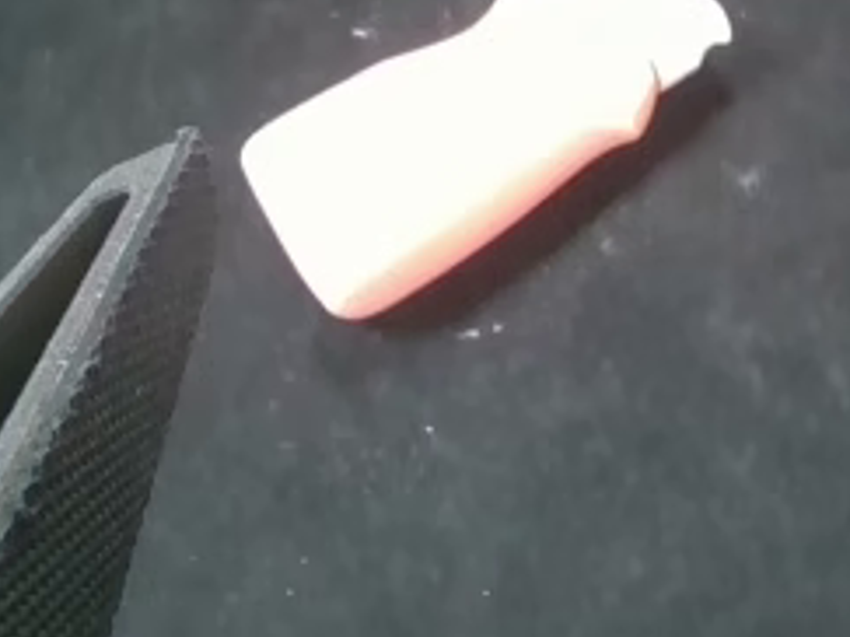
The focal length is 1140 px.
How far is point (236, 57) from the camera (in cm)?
31.8
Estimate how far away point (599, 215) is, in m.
0.271
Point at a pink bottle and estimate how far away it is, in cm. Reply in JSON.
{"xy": [414, 159], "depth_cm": 25.6}
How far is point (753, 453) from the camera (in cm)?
23.7
